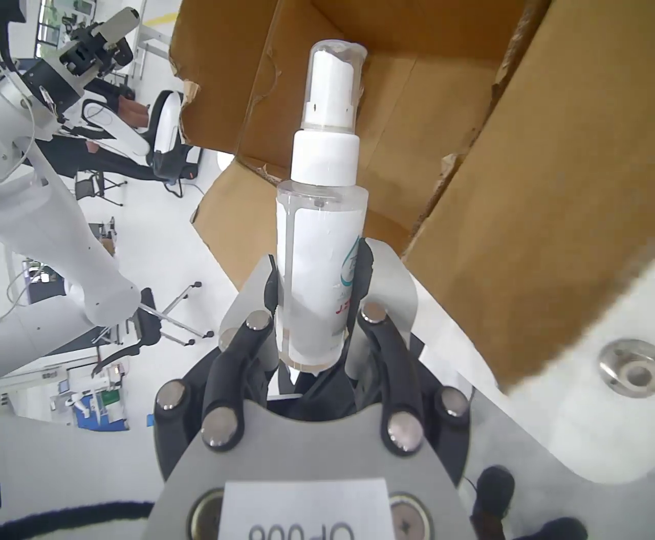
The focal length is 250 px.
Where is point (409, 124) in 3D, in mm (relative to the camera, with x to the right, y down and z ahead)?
(131, -198, 340)

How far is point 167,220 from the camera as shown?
2665 mm

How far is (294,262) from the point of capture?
106mm

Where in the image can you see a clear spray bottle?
(320, 247)

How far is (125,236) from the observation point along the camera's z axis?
364.0cm

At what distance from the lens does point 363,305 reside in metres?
0.088

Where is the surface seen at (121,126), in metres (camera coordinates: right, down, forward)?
(-1.337, -0.943, 1.612)

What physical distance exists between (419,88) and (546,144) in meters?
0.281

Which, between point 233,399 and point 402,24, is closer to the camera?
point 233,399

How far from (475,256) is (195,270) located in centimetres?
249.6

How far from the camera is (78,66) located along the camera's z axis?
256mm

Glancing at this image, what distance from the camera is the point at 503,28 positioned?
7.87 inches

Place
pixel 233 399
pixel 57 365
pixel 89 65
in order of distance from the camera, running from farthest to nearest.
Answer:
pixel 57 365, pixel 89 65, pixel 233 399

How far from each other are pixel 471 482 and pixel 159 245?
326.1 cm

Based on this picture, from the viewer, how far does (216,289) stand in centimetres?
209.2

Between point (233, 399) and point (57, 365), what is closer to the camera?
point (233, 399)

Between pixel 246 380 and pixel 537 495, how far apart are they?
1.228m

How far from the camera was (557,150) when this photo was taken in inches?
4.30
